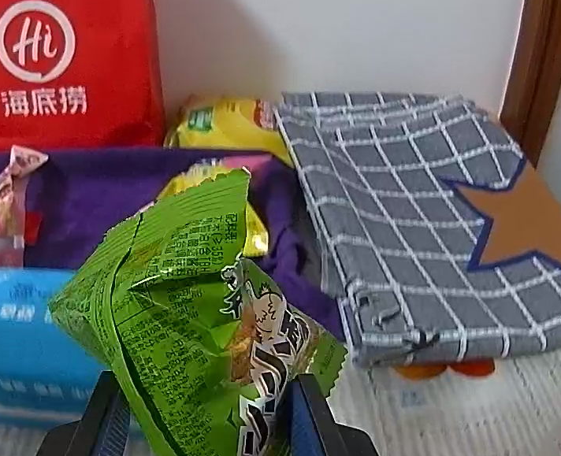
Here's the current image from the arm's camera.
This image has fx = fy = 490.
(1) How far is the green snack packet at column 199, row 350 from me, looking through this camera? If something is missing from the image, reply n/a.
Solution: It's 0.091m away.
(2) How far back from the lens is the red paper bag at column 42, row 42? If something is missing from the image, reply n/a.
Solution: It's about 0.394m away.
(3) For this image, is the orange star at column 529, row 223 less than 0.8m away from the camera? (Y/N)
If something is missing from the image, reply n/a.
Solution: Y.
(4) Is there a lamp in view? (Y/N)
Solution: N.
